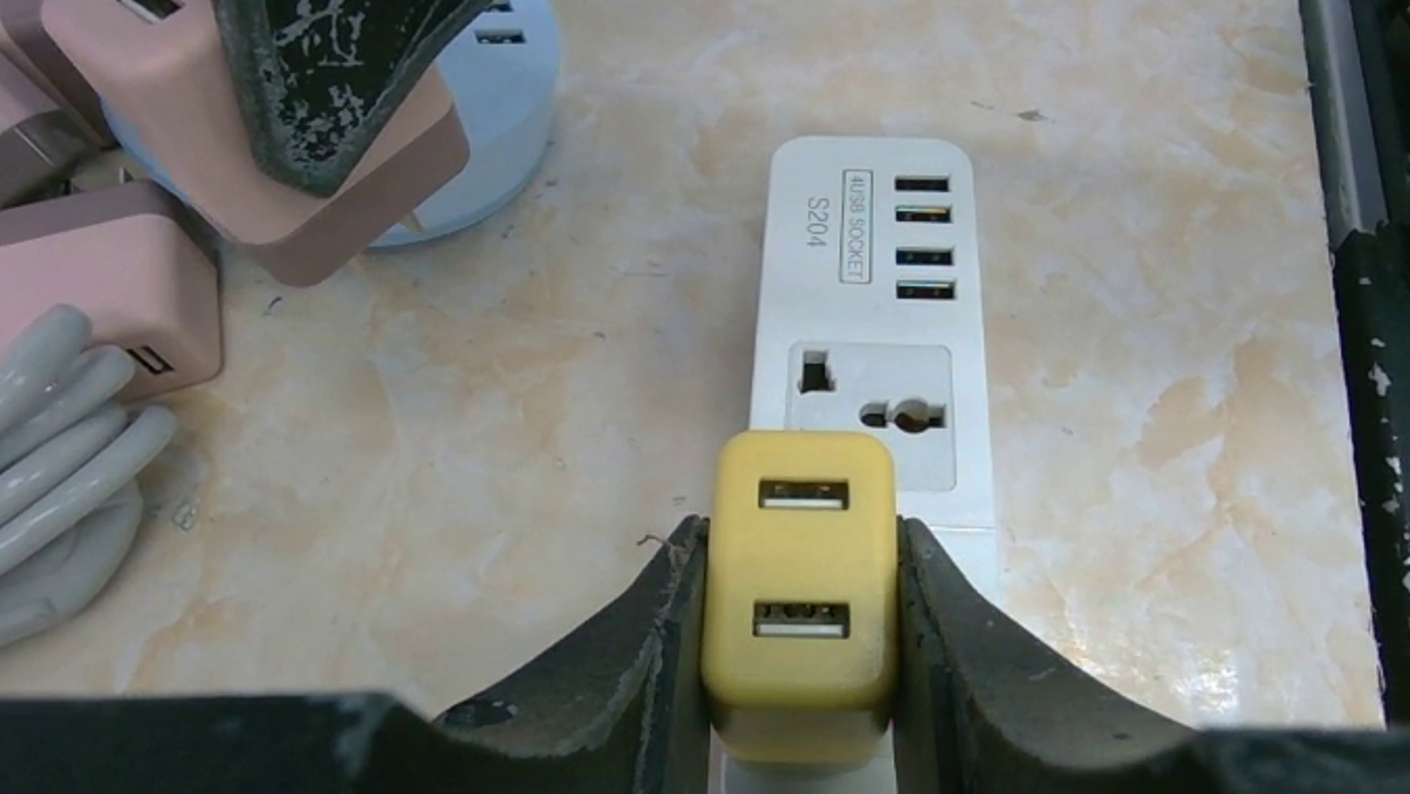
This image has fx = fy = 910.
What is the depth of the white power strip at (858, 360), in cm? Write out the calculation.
Real size ≈ 4.8 cm
Edge pixels: (754, 364), (984, 356)
Size in pixels = √((984 − 754)² + (364 − 356)²) = 230 px
Distance from the camera = focal length × real size / size in pixels = 910 × 4.8 / 230 = 19.0 cm
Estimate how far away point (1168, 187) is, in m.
0.26
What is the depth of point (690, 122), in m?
0.26
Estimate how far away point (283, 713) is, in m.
0.03
